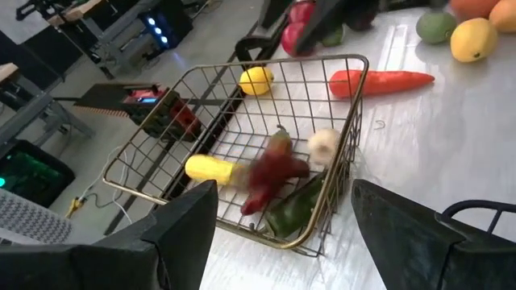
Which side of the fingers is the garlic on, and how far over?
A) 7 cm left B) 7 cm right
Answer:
B
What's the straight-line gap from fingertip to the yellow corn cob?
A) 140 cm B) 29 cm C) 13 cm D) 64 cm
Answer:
B
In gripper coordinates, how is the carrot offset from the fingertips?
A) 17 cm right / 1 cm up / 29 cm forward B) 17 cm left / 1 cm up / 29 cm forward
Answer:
A
